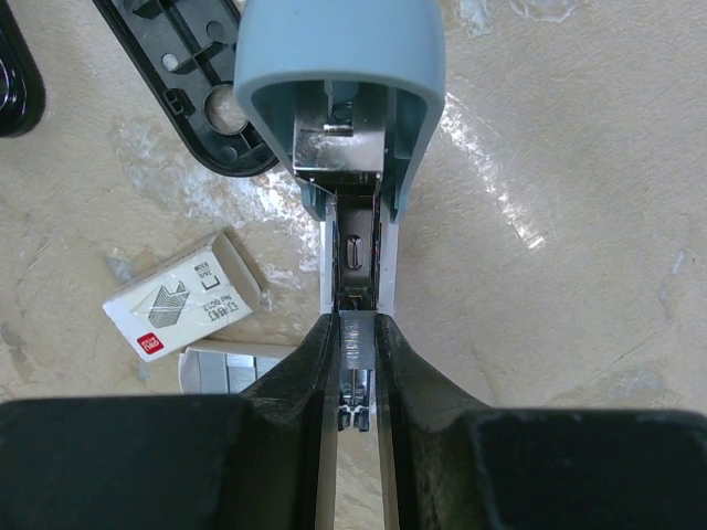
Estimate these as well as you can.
### I'm curious how long the box at (x=204, y=289) is.
Maybe 5.6 centimeters.

### will need to grip the box at (x=204, y=289), how wide is it
Maybe 3.2 centimeters.

### Find the depth of the box at (x=204, y=289).
Roughly 16.5 centimeters from the viewpoint.

